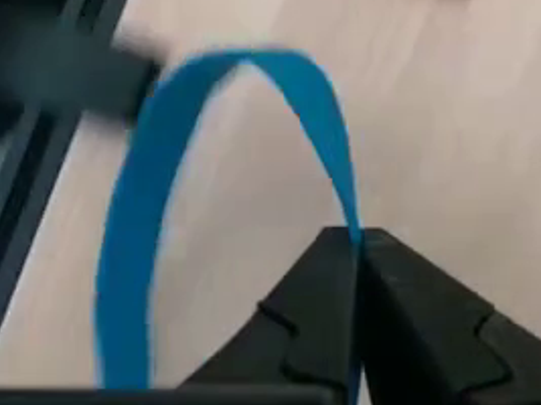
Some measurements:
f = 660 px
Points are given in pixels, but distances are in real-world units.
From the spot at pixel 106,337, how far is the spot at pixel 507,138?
Best guess: 11.3 cm.
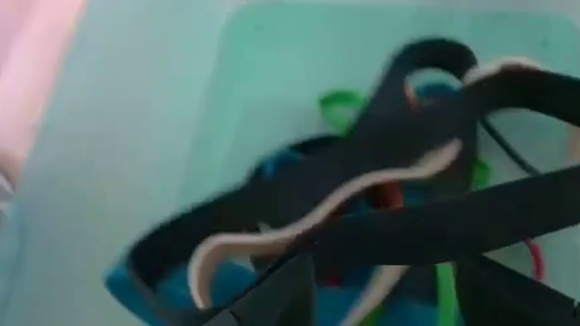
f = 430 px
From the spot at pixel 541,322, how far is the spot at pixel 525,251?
Best guess: 9.8 cm.
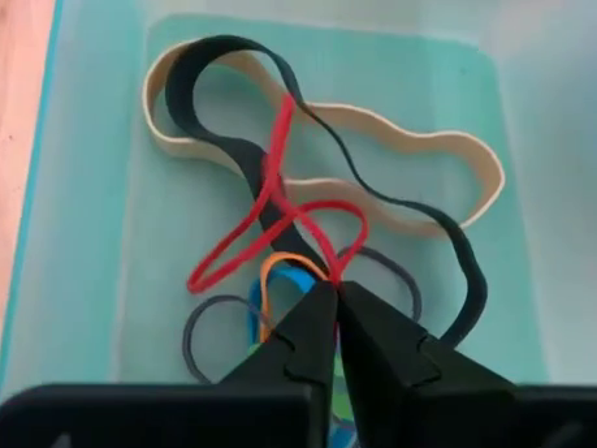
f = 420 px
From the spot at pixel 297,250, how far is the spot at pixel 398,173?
Best guess: 6.1 cm.
